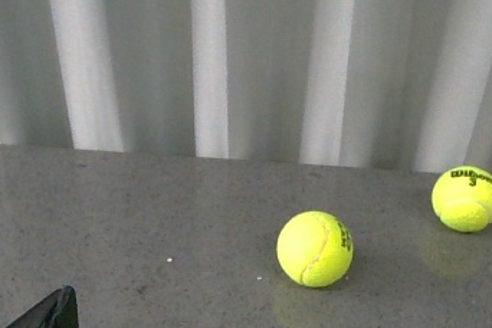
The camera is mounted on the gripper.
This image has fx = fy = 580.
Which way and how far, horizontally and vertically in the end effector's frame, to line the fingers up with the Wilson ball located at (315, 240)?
4.3 cm right and 21.1 cm down
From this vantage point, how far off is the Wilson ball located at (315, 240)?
48.8 cm
